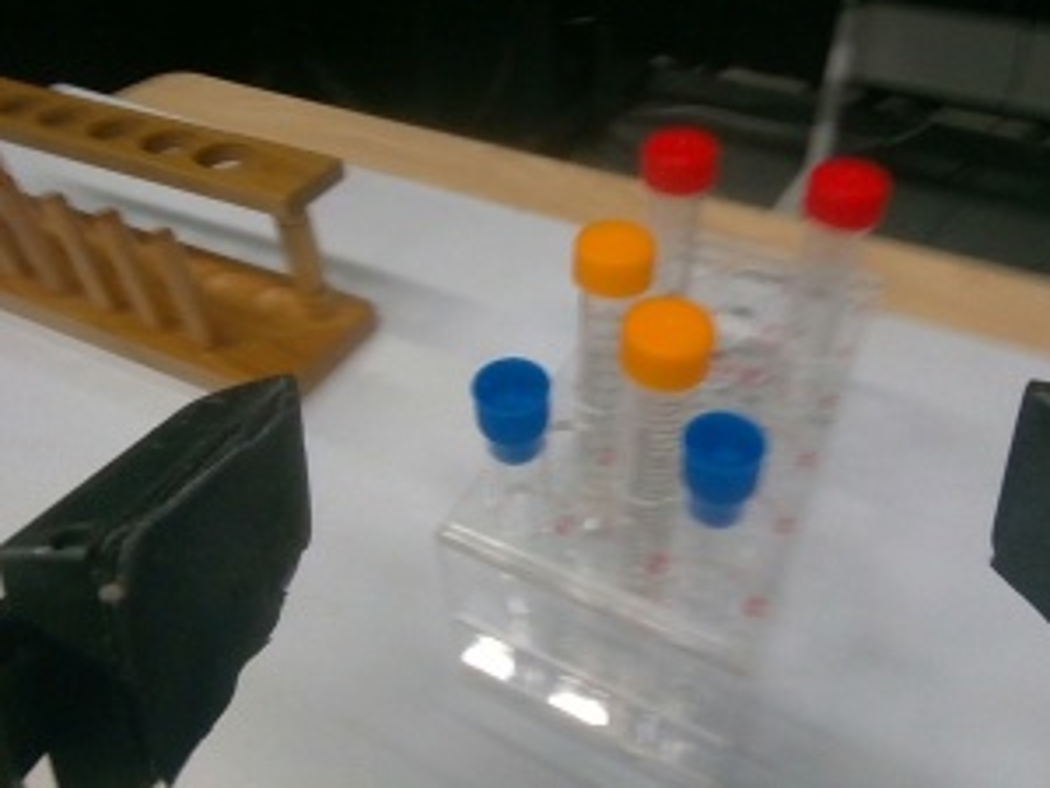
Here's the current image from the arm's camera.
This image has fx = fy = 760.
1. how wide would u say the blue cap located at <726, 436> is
14 mm
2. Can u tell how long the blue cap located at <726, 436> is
23 mm
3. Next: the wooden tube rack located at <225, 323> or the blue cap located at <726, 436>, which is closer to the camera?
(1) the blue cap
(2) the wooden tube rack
1
